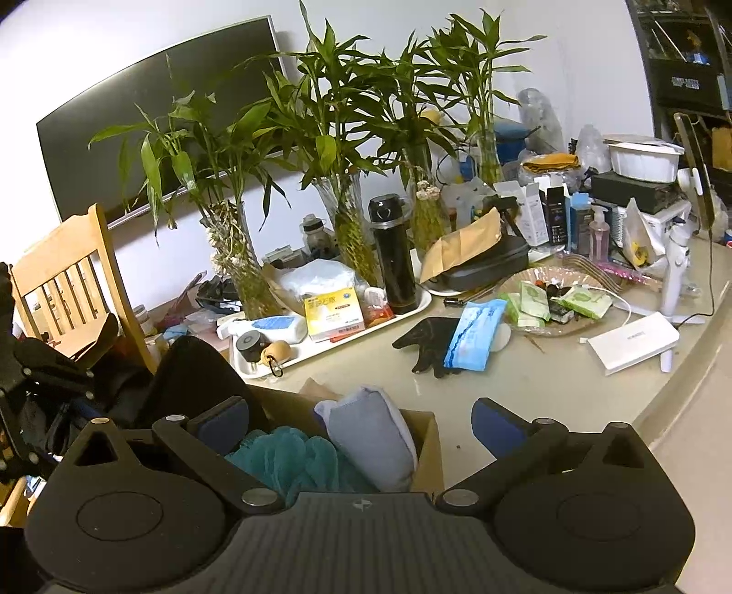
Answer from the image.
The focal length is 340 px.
<question>Could you figure out which of the white tray seen at (306, 349) and the grey-blue soft pouch seen at (375, 439) is farther away? Reply in plain English.</question>
<answer>Between the grey-blue soft pouch seen at (375, 439) and the white tray seen at (306, 349), the one that lies farther from the camera is the white tray.</answer>
<question>If I'm looking through this camera, how far away is the table seen at (526, 389)? Measure in centimeters. Reply in plain English.</question>
<answer>The distance from the camera to the table seen at (526, 389) comes out to 45.1 cm.</answer>
<question>the depth at pixel (443, 242)? Measure in centimeters. Reply in plain English.</question>
<answer>From the lens, pixel (443, 242) is about 69.8 cm away.</answer>
<question>Which object lies further away from the lens, the blue packet seen at (474, 336) or the wooden chair seen at (69, 274)? Reply in plain English.</question>
<answer>From the camera's viewpoint, the farther of the blue packet seen at (474, 336) and the wooden chair seen at (69, 274) is the wooden chair.</answer>
<question>What is the distance between the camera and the black flask seen at (395, 256)? Measure in centimeters. Reply in plain English.</question>
<answer>In this image, the depth of the black flask seen at (395, 256) is roughly 64.9 cm.</answer>
<question>What's the 3D distance pixel (415, 265) to the wooden chair seen at (69, 274)? Measure in centimeters. Reply in plain English.</question>
<answer>A string stretched from pixel (415, 265) to the wooden chair seen at (69, 274) would measure 93.8 cm.</answer>
